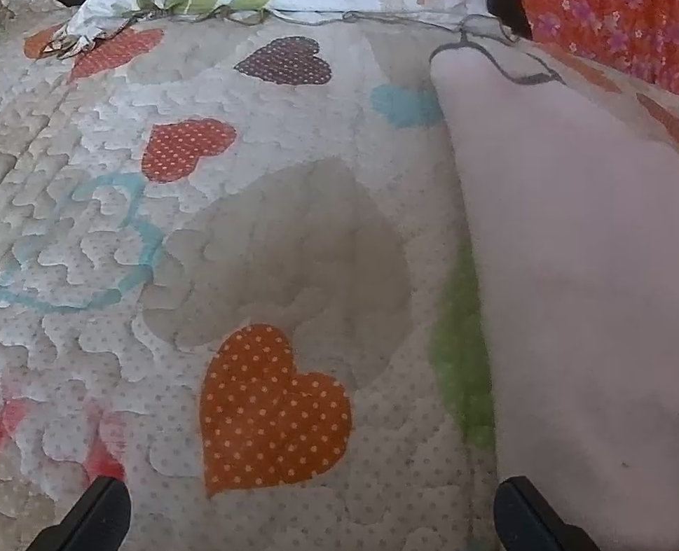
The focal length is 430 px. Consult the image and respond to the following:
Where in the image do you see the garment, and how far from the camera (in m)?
(620, 318), 0.124 m

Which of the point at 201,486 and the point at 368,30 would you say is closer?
the point at 201,486

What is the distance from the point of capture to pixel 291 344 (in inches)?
6.18

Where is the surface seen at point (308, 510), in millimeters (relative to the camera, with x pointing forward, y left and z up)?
(119, 9, -72)

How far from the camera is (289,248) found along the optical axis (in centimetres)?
18.8

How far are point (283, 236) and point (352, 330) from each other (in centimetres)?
5.6

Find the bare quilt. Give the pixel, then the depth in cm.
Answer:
[108,276], 17.3 cm

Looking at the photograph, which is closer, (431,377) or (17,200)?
(431,377)

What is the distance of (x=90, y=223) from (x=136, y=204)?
26 mm

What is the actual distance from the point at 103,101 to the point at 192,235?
16.6cm

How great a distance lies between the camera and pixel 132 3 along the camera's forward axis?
322mm

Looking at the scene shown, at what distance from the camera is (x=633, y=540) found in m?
0.079

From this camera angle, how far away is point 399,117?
0.858ft

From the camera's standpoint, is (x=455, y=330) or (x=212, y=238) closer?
(x=455, y=330)

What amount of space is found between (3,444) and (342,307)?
14.6 centimetres

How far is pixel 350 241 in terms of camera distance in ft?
0.632

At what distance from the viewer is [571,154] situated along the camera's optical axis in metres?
0.173

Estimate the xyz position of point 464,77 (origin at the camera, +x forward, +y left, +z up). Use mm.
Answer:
(236, -76, 123)

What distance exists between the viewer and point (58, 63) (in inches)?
11.67
